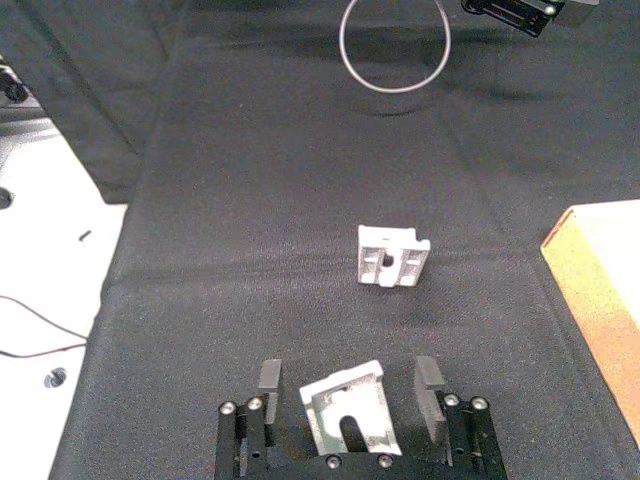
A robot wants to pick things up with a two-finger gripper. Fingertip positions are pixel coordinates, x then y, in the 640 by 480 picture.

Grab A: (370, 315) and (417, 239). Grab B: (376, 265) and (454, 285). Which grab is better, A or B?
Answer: A

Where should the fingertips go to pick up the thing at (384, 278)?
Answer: [[337, 256], [437, 288]]

